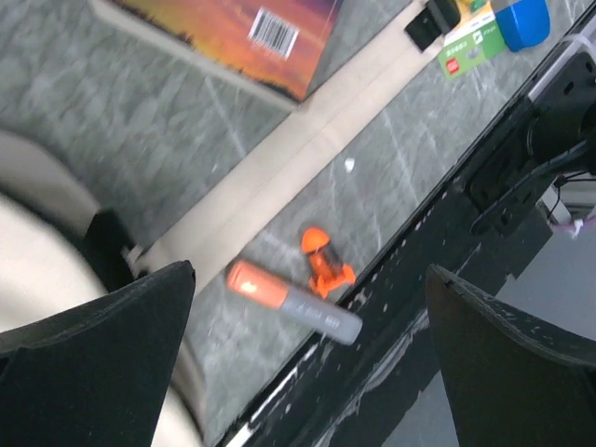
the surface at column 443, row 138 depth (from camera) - 35.6 cm
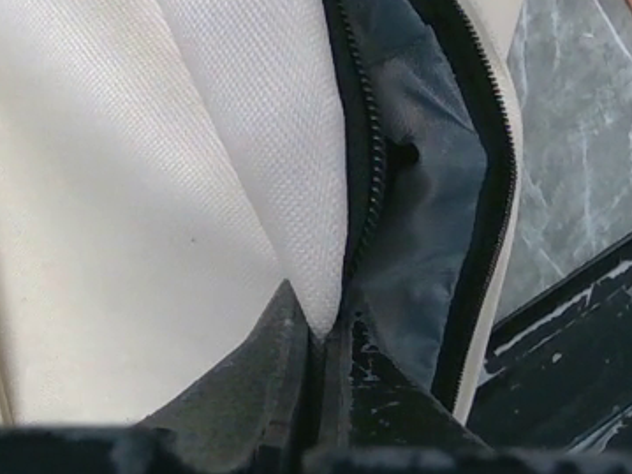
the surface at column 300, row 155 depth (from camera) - 14.0 cm
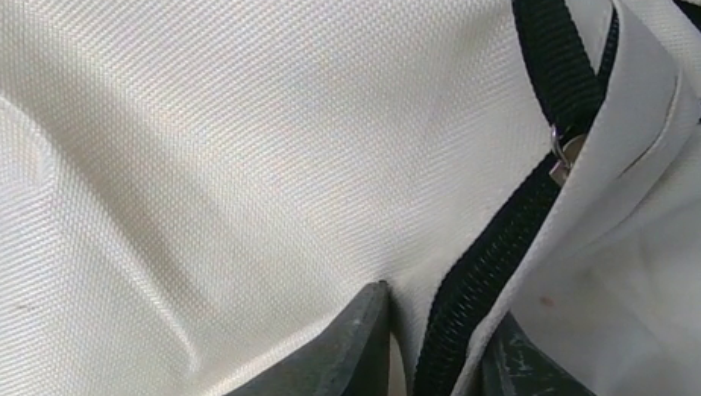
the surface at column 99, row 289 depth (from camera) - 14.8 cm
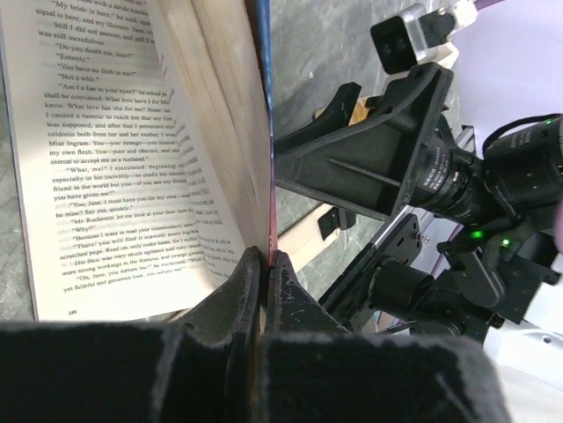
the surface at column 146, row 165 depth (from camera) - 25.0 cm
